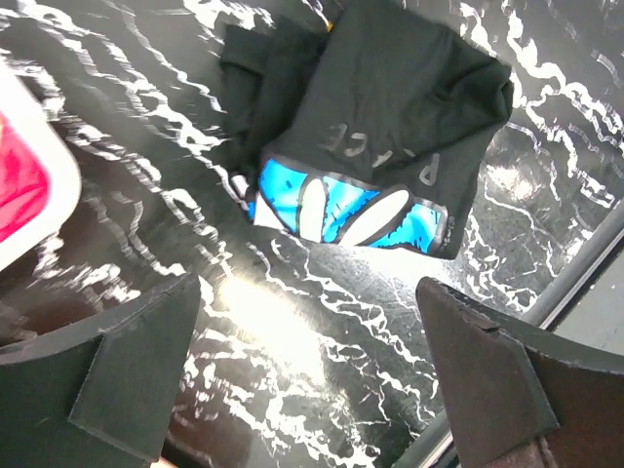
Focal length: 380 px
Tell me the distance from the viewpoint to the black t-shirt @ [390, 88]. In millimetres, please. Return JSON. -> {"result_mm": 345}
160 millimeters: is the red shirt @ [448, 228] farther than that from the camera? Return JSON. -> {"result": null}
